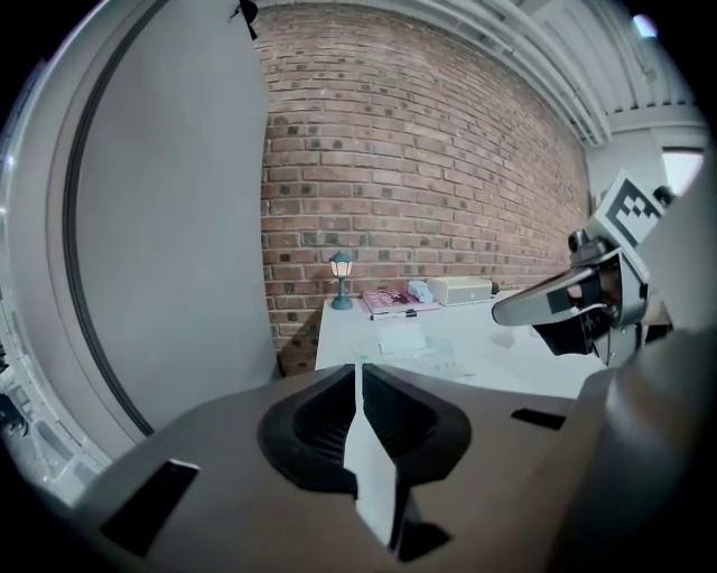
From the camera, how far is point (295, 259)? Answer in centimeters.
58.5 centimeters.
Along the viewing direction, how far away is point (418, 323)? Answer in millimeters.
451 millimeters.
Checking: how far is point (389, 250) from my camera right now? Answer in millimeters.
637 millimeters.
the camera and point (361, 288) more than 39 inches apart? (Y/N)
N.
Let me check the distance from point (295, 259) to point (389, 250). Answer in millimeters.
353 millimeters.
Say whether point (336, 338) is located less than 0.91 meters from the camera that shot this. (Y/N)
Y.
